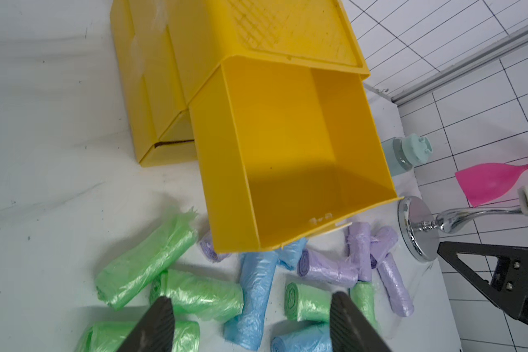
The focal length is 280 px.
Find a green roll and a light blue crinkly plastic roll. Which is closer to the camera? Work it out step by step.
Green roll: pixel (206, 297), depth ~ 30.6 cm
Light blue crinkly plastic roll: pixel (294, 253), depth ~ 40.0 cm
Depths: 30.6 < 40.0
Closer to the camera: green roll
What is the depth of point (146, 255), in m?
0.287
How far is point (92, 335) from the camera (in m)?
0.248
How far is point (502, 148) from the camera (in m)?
0.668
